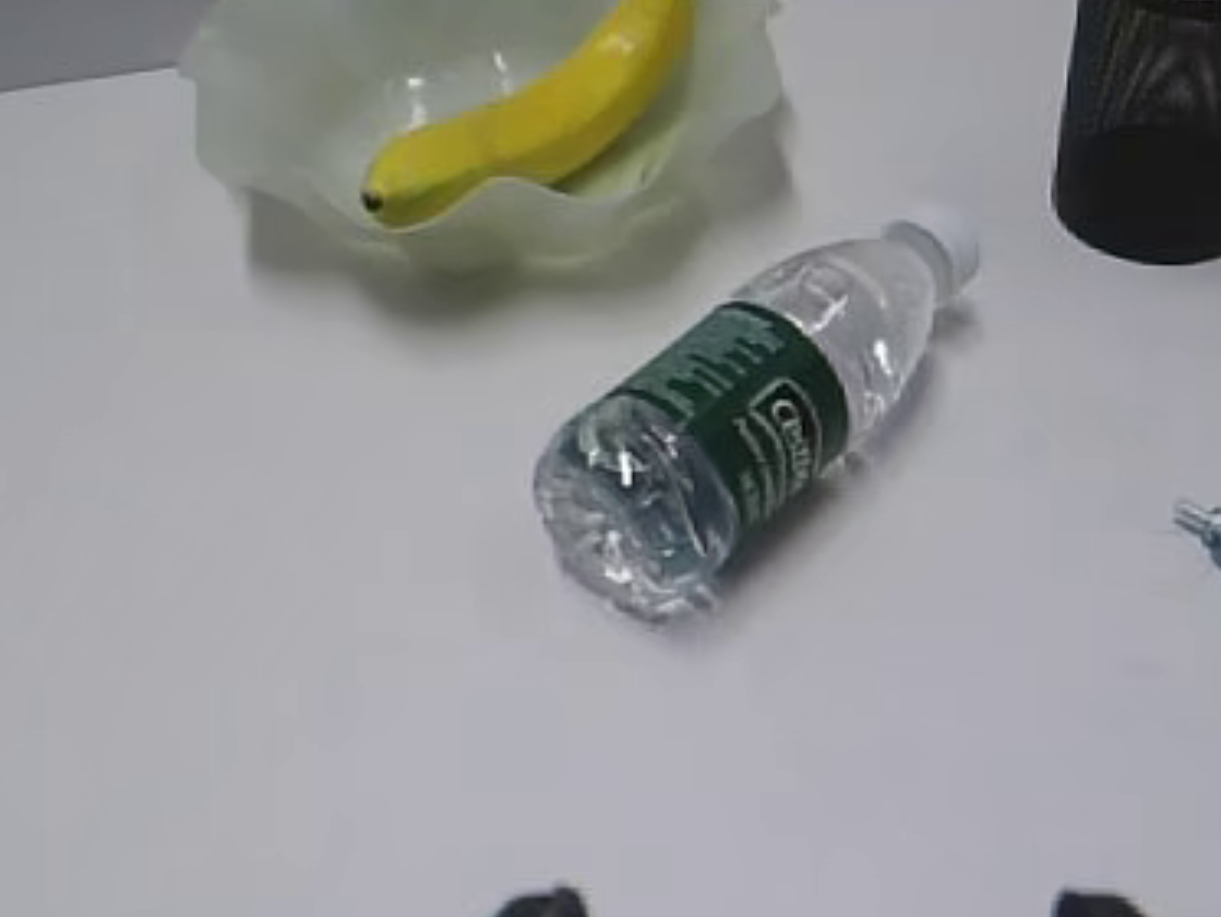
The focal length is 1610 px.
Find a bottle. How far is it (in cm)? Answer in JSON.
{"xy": [721, 430], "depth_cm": 44.4}
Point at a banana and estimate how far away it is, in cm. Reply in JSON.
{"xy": [554, 126], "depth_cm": 57.4}
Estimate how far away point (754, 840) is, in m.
0.418
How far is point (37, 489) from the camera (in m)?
0.506
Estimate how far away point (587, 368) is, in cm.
54.2
